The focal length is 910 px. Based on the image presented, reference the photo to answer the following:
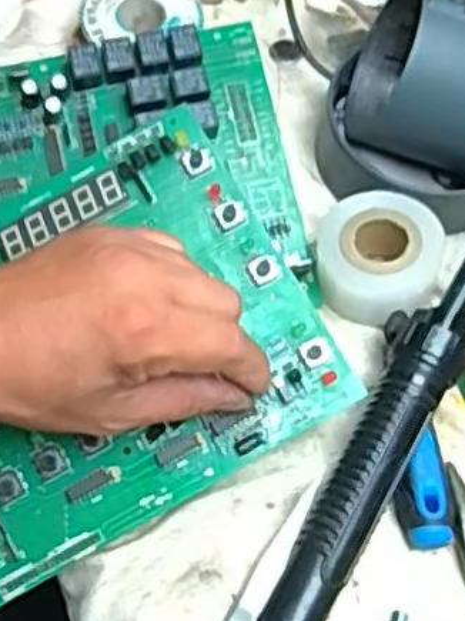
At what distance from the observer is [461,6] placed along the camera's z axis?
0.435 meters

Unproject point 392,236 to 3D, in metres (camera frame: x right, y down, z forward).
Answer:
(0.077, -0.036, 0.462)

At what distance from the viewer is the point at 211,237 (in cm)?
42.1

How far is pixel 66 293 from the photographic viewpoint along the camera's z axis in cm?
34.1

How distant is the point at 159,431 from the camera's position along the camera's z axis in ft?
1.322

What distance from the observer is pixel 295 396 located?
410mm

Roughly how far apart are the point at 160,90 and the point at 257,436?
7.36 inches

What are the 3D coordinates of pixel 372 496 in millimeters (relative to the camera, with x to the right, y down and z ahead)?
(58, 79, 397)

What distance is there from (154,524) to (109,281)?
0.412 ft

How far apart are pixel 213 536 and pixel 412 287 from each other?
0.494 ft

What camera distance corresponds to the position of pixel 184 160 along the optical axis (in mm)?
426

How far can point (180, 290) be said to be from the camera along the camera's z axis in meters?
0.354

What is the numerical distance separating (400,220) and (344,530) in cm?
15.6

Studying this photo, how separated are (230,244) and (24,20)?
0.216 metres

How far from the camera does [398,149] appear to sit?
1.560 ft

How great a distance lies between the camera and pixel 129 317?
33.7cm

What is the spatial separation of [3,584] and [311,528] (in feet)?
0.445

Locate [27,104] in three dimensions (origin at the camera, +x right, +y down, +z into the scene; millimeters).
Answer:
(-107, -107, 468)
